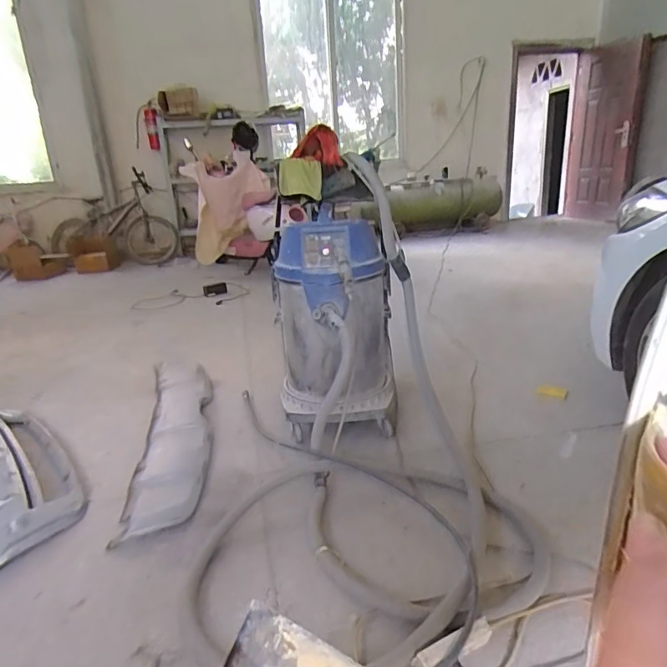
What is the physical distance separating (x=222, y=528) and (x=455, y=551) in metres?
0.560

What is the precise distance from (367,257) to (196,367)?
104.1cm

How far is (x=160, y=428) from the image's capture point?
66.47 inches

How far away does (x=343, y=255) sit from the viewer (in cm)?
141.6

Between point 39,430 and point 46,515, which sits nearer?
point 46,515

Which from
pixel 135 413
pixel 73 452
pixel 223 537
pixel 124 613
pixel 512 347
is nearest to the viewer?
pixel 124 613

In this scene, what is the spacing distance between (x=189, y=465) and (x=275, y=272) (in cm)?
65.1

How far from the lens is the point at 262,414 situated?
5.981 feet

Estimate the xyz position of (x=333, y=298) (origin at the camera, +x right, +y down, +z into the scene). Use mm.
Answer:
(1, -101, 1429)

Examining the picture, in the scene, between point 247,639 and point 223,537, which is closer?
point 247,639

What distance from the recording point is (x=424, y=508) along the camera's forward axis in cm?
122.4

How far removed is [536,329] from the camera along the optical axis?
211.0 centimetres

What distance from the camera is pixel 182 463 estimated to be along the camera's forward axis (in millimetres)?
1504

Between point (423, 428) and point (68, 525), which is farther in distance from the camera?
point (423, 428)

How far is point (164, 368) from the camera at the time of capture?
2220mm

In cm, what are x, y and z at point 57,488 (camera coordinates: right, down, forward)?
(-78.1, 43.8, 138.7)

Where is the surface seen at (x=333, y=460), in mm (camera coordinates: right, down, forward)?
(1, 350, 1358)

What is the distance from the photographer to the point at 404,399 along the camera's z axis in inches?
71.93

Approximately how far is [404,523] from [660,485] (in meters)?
1.168

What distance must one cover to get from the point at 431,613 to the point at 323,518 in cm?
41.3

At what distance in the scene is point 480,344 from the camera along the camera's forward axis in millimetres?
2318

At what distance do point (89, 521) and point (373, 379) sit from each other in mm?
942

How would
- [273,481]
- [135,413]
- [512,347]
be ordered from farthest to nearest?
[512,347]
[135,413]
[273,481]
